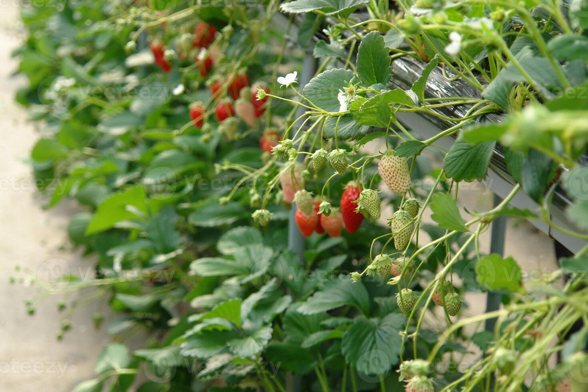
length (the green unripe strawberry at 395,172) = 0.03 meters.
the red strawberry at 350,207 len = 0.04 meters.
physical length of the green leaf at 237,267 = 0.08 meters.
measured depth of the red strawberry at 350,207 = 0.75 meters.
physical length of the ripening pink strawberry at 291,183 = 0.04 meters.
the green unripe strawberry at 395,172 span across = 0.02 meters.
